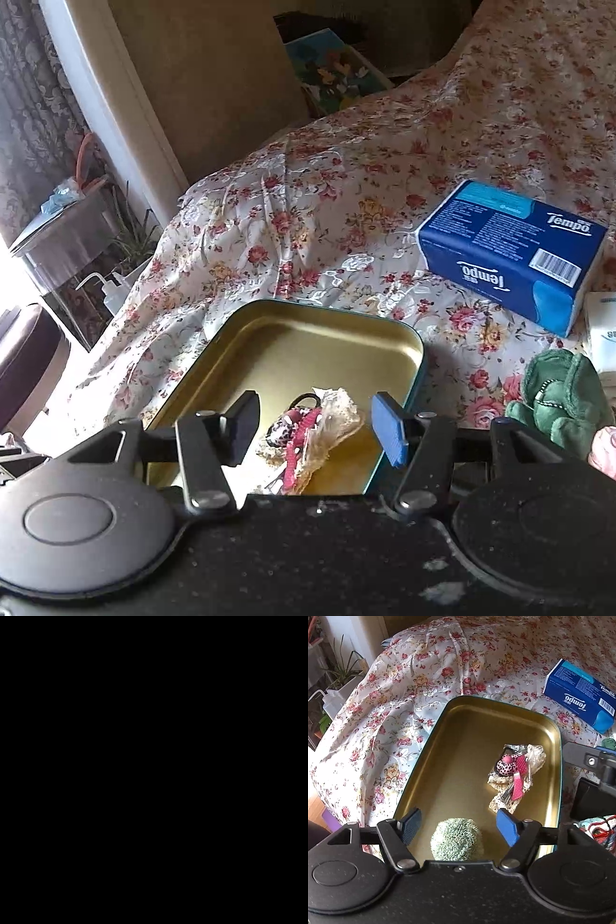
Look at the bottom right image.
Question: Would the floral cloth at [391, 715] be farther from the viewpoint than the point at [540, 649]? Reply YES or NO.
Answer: NO

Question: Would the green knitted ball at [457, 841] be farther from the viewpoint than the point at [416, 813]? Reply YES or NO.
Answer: YES

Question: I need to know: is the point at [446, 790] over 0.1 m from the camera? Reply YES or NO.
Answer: YES

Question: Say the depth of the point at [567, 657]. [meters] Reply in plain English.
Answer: The point at [567, 657] appears at a camera distance of 0.38 m.

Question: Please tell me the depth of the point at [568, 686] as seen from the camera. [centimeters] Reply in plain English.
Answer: The distance between the lens and the point at [568, 686] is 26 cm.

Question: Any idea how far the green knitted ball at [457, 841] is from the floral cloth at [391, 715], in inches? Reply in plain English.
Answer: The 3D distance between the green knitted ball at [457, 841] and the floral cloth at [391, 715] comes to 10 in.

